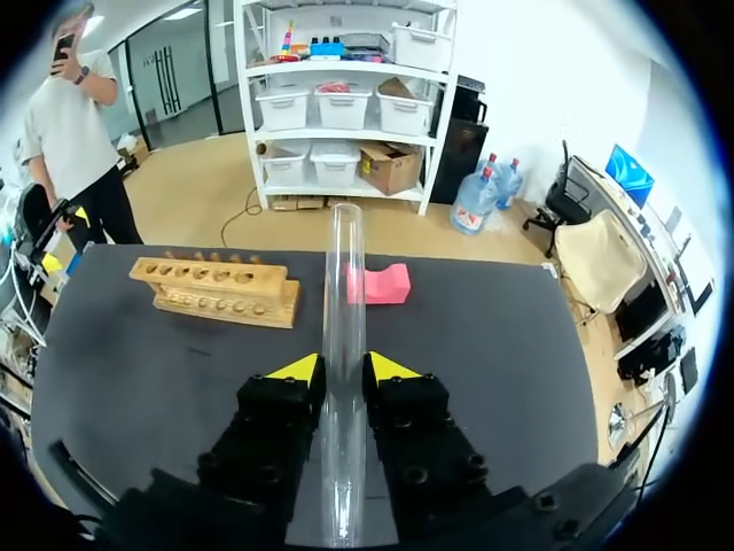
Need depth of pixel column 327, row 114 from the camera.
=> I'd estimate 1.13 meters.
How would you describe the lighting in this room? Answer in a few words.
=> Bright indoor lighting
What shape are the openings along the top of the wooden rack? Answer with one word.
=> Round
Tell me which of pixel column 490, row 102 and pixel column 505, row 378 sits nearer to the lens.
=> The closer one is pixel column 505, row 378.
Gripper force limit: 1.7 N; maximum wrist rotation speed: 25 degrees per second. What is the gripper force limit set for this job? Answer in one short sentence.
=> The gripper force limit is 1.7 N.
Farther one, the pink block seen at column 381, row 284 or pixel column 273, row 170?
=> Pixel column 273, row 170 is the more distant one.
Guess how far pixel column 498, row 300 is from the lens.
=> 0.35 meters or so.
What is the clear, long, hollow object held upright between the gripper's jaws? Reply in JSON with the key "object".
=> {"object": "test tube"}
